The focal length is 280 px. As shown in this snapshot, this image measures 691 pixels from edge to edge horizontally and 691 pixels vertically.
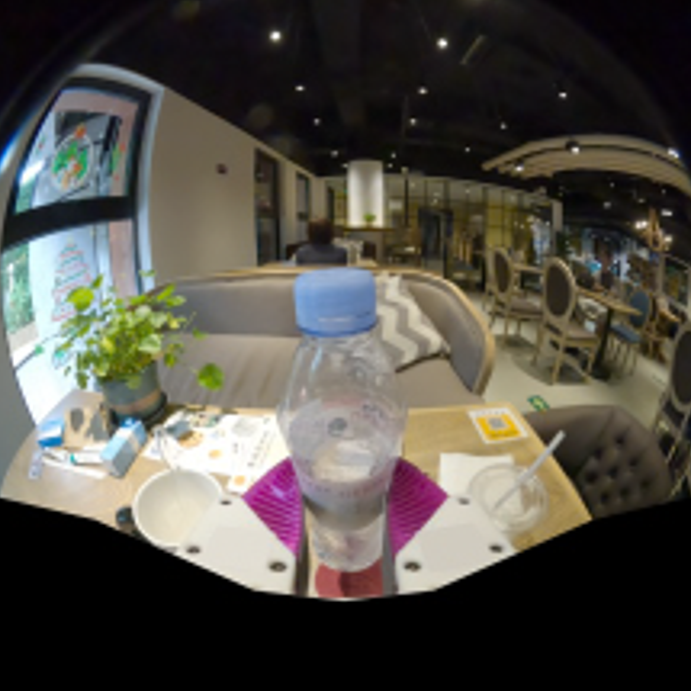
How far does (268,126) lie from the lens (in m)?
2.733

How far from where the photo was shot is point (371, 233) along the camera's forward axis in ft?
14.445

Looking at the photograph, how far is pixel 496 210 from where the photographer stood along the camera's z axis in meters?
5.112

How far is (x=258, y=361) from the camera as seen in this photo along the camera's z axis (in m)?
1.192

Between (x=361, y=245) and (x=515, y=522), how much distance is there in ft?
12.780

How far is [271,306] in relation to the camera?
1.403 meters

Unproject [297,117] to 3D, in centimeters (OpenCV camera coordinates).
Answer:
(-70.0, -331.2, 299.5)

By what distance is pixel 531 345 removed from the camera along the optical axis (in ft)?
8.645

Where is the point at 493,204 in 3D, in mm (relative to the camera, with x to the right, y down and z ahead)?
(3318, -3176, 5063)

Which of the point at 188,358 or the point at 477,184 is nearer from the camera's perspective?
the point at 188,358

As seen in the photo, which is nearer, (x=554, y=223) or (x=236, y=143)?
(x=236, y=143)

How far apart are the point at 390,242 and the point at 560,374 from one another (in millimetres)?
4236

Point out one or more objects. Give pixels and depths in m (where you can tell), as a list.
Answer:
- yellow card [499,425]: 0.457 m
- clear plastic water bottle [342,422]
- grey sofa [290,326]
- wooden table [435,435]: 0.450 m
- potted green plant [123,342]: 0.366 m

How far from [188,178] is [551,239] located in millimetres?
6843

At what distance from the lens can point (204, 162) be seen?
1.850 metres

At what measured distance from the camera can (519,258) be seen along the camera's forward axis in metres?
4.350

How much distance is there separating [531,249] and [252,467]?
7.108m

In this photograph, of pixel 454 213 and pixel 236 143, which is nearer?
pixel 236 143
